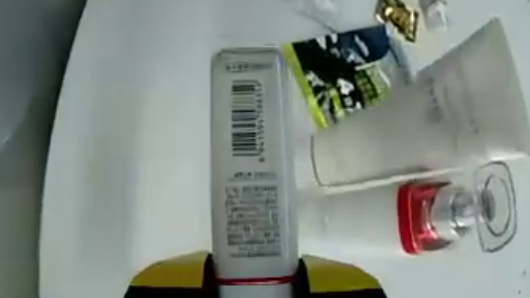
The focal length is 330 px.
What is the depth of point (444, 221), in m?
0.129
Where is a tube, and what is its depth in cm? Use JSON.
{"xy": [459, 117], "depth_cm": 13.3}
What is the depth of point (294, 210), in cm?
10.9
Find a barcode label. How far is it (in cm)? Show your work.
Location: (245, 92)
Endpoints: (246, 81), (246, 156)
Apparent size = 156 - 81 = 75 px
True size ~ 2.7 cm
Distance = focal length * true size / apparent size = 330 * 2.7 / 75 = 11.9 cm
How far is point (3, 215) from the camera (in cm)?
17.2
